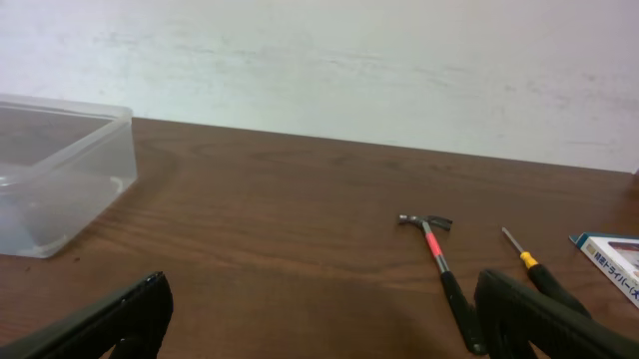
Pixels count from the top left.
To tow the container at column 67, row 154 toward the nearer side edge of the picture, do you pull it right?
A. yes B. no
B. no
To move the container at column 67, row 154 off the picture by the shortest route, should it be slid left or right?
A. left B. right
A. left
